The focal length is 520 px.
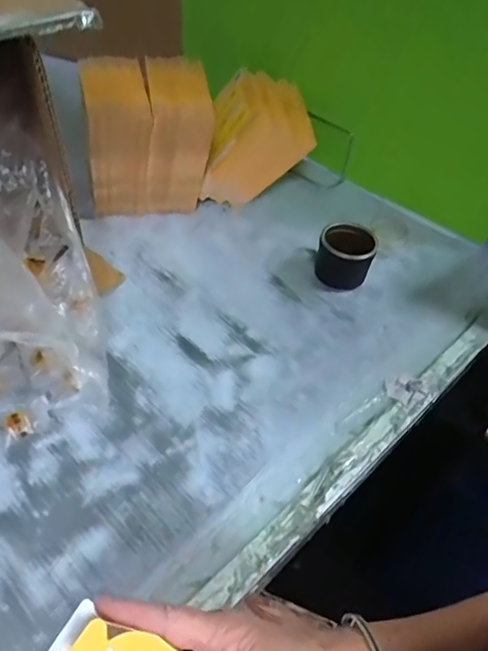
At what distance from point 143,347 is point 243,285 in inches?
5.80

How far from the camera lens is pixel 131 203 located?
0.676m

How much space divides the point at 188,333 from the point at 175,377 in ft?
0.193

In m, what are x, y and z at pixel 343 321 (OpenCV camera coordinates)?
(0.113, -0.004, 0.587)

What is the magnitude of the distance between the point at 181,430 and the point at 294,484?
0.367 ft

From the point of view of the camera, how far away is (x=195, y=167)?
64.4cm

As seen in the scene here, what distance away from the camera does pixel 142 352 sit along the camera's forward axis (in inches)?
21.00

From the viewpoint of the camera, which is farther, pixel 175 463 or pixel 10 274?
pixel 175 463

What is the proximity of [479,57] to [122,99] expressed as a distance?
0.398 m

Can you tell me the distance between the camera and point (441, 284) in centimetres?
63.5

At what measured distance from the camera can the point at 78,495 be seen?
0.425 m

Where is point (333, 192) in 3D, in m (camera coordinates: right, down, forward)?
(0.136, -0.201, 0.782)

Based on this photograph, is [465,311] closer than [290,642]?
No

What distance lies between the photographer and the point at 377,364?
55.2cm

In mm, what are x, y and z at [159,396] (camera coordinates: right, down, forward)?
(-82, 68, 498)

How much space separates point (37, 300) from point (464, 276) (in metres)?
0.497

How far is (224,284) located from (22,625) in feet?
1.250

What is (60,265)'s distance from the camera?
0.475 metres

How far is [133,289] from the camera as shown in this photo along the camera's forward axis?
0.592m

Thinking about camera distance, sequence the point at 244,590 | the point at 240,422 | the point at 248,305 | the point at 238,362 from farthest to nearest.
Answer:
the point at 248,305 > the point at 238,362 > the point at 240,422 > the point at 244,590

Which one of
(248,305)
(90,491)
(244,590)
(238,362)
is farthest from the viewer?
(248,305)

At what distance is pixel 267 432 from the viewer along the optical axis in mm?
482

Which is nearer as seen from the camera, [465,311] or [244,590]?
[244,590]
